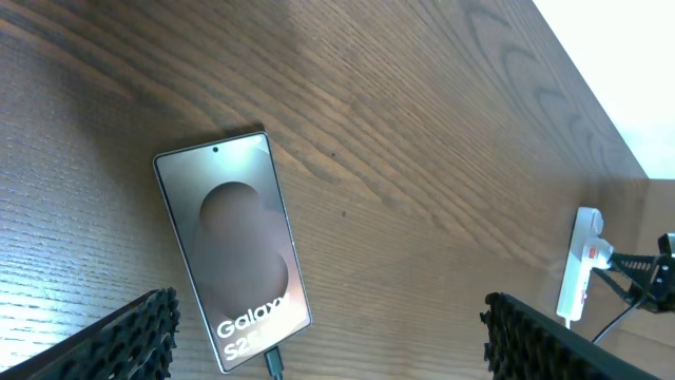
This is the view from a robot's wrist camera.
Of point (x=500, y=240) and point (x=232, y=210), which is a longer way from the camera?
point (x=500, y=240)

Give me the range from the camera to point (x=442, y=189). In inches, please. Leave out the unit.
15.5

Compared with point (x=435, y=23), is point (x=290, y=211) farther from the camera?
No

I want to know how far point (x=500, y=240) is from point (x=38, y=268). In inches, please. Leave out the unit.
19.3

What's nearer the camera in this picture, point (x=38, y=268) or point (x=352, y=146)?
point (x=38, y=268)

